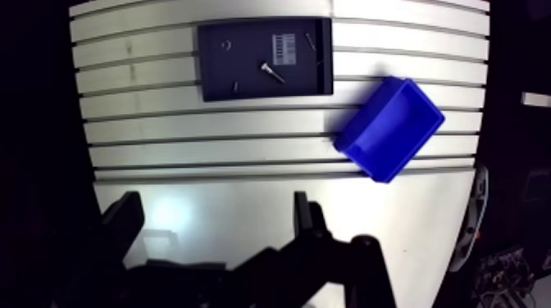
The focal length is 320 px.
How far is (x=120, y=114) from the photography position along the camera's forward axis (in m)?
0.522

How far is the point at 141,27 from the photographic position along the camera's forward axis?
46.4cm

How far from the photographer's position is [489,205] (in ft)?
5.561

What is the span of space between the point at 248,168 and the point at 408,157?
282mm

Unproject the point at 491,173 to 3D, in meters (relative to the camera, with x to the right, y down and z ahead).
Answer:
(1.361, 0.067, 1.605)

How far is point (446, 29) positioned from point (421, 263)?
524mm

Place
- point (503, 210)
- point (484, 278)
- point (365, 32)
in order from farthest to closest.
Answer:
point (484, 278) → point (503, 210) → point (365, 32)

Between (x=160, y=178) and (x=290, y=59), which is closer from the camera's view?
(x=290, y=59)

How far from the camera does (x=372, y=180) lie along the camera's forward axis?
57.3 cm

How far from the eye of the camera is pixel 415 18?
1.530 ft

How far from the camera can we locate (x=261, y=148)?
0.554 m

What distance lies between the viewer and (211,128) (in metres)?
0.537

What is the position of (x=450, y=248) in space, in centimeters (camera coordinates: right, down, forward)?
(43.2, 20.9, 65.3)

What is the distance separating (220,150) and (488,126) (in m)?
1.642

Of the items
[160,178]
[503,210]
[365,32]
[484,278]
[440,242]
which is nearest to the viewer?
[365,32]

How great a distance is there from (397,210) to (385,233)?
2.28 inches

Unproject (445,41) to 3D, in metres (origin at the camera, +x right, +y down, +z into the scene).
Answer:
(0.316, -0.222, 0.480)

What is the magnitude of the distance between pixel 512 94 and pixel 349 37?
1604 millimetres

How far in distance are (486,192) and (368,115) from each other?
36.0cm

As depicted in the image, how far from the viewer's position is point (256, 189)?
57.2 cm

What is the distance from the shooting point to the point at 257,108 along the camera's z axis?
53.1 cm

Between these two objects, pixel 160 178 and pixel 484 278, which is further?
pixel 484 278

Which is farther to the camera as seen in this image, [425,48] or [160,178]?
[160,178]
